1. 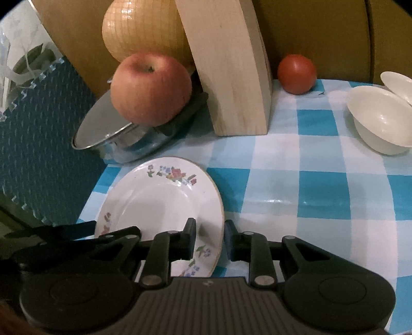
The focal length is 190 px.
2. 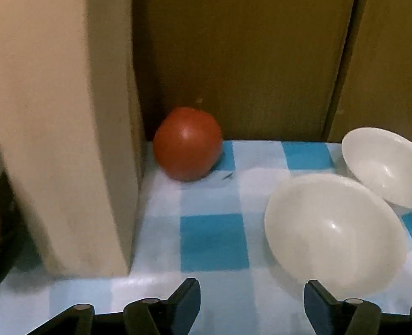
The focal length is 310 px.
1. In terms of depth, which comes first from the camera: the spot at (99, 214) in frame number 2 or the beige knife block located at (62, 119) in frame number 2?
the beige knife block located at (62, 119) in frame number 2
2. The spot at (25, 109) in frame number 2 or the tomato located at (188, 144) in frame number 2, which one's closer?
the spot at (25, 109) in frame number 2
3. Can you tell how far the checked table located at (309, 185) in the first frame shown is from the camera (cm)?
17.8cm
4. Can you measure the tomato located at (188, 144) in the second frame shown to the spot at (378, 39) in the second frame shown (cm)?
21.5cm
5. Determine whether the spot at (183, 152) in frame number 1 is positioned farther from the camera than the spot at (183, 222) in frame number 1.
yep
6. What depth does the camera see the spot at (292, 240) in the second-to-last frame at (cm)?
8.5cm
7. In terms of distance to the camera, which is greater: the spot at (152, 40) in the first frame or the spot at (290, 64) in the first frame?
the spot at (290, 64) in the first frame
